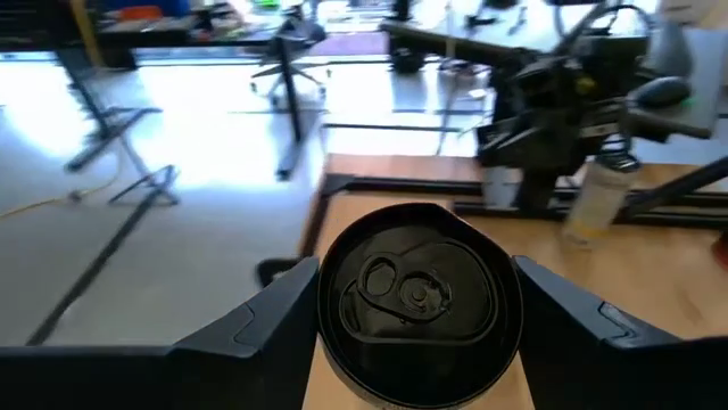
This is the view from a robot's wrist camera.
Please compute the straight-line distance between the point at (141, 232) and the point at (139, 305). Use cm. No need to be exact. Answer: roughly 48 cm
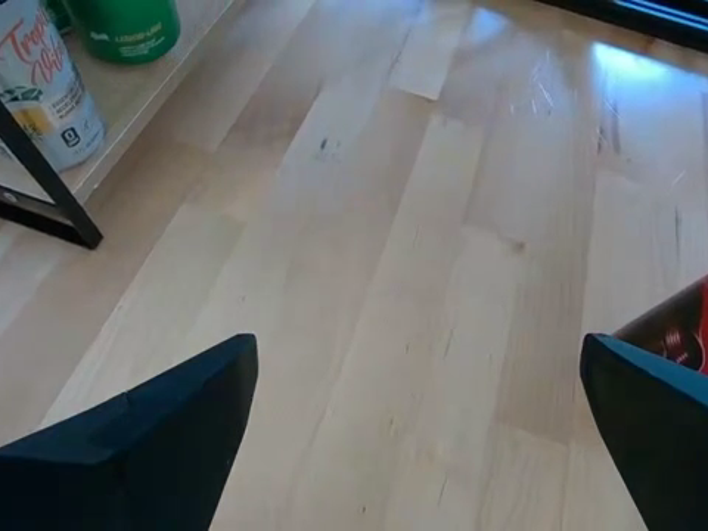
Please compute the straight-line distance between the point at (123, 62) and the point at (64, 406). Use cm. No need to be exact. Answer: roughly 21 cm
